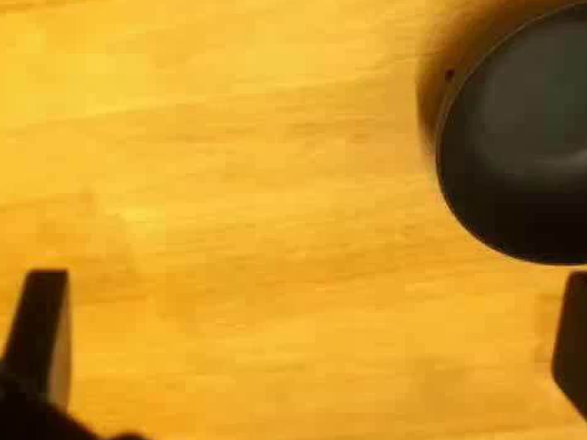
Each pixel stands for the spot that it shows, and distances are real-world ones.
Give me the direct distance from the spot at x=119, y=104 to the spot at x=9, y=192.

10.9 cm.

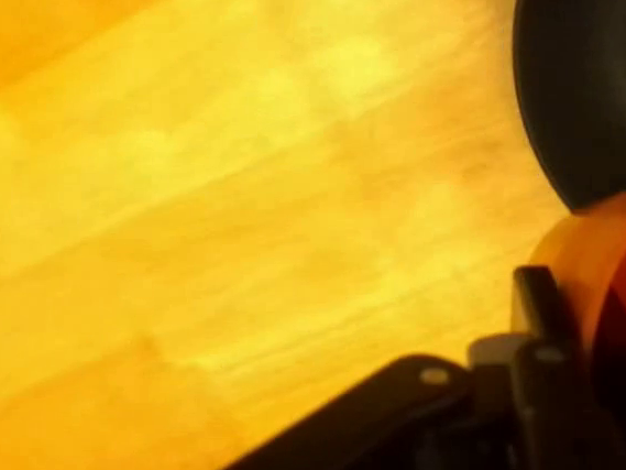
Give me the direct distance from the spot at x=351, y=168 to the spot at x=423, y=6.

8.0 cm.

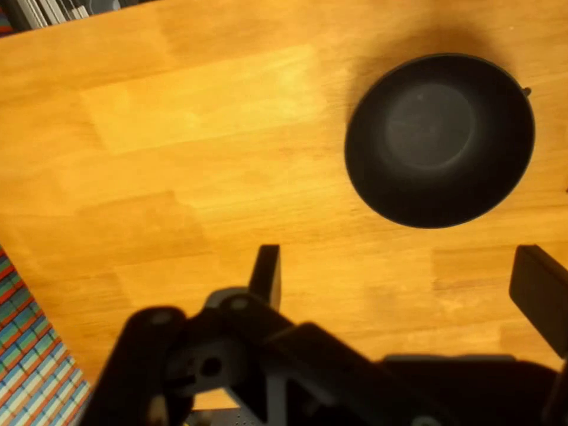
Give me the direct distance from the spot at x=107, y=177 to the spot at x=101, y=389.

52.3 cm.

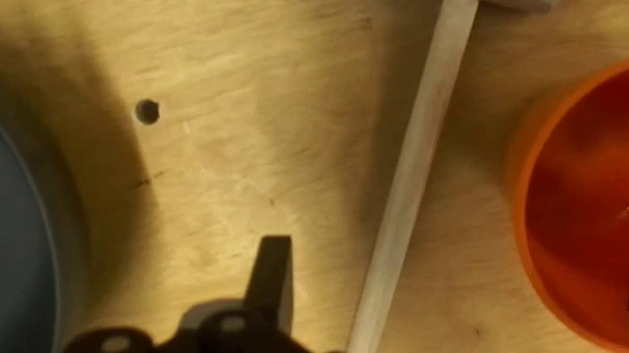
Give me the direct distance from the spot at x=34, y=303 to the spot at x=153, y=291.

4.8 cm.

